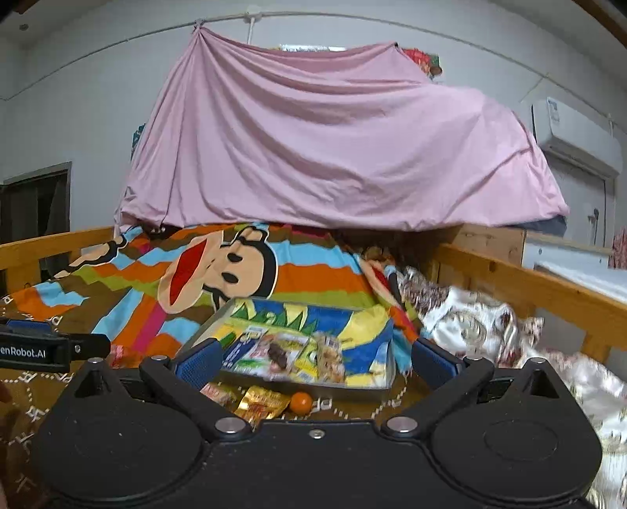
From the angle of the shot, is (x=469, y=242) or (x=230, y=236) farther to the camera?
(x=230, y=236)

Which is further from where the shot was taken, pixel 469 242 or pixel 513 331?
pixel 469 242

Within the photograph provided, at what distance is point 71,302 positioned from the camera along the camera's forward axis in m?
0.45

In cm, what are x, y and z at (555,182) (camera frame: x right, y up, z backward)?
(72.2, 26.6, -64.1)

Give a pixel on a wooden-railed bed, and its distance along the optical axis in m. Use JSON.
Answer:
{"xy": [521, 282], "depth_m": 0.442}

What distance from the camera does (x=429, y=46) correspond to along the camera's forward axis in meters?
1.05

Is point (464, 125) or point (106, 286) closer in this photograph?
point (106, 286)

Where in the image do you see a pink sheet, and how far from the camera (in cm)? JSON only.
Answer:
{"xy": [333, 145], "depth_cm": 84.4}

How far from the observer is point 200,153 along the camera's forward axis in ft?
3.23

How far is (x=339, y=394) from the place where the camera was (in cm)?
38.6

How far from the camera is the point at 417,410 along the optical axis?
62 mm

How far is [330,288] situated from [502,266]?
0.39 metres

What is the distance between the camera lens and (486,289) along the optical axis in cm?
56.1

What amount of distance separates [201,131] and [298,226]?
57.9 cm

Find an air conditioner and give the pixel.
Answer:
(576, 137)

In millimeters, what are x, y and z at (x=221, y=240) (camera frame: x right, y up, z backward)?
(-273, 86, -803)

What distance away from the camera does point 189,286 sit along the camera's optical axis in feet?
2.16

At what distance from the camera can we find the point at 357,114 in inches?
32.18

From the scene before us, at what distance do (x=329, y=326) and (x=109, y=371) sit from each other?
1.794 ft

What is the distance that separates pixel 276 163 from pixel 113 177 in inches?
36.16
